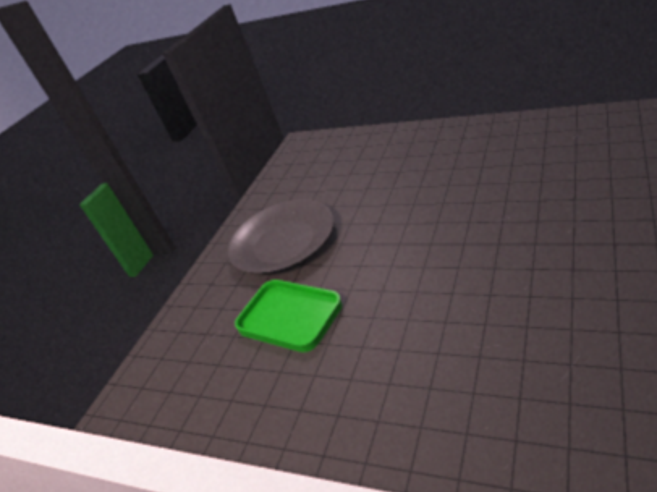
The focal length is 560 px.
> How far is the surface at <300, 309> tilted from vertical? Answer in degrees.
90
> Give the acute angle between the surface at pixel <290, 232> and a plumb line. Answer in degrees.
90
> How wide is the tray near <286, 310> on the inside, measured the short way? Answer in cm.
9
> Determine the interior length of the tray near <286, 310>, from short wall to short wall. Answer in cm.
13
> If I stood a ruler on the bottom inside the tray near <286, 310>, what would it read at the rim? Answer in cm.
1
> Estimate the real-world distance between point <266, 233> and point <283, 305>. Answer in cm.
19
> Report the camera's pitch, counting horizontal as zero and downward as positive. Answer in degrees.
37
